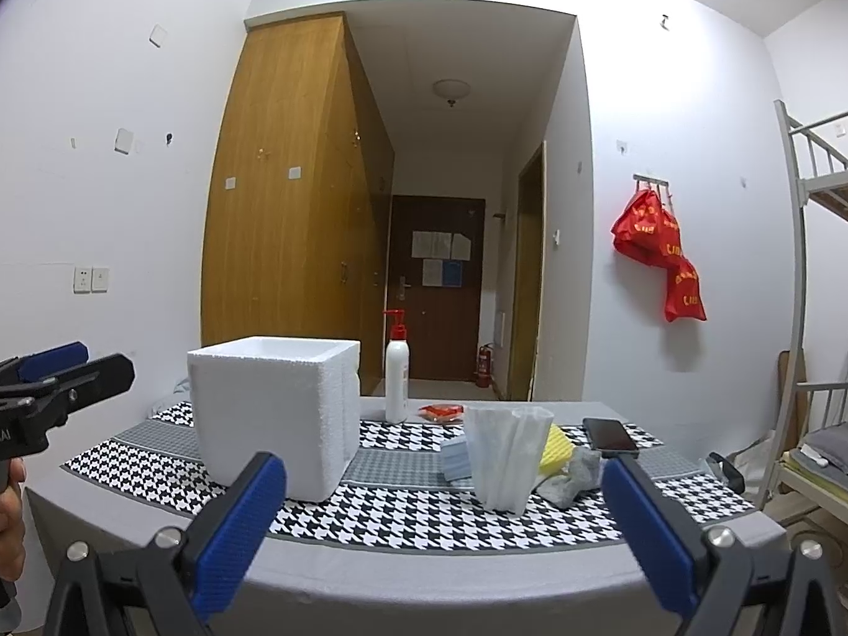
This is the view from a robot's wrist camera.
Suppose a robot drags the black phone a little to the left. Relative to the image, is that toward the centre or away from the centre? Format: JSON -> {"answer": "toward the centre"}
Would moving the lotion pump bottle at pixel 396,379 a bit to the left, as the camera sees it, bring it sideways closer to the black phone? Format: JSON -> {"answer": "no"}
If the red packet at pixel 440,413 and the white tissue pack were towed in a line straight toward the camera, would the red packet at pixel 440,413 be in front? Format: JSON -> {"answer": "no"}
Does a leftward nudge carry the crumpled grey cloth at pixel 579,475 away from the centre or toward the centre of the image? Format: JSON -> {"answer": "toward the centre"}
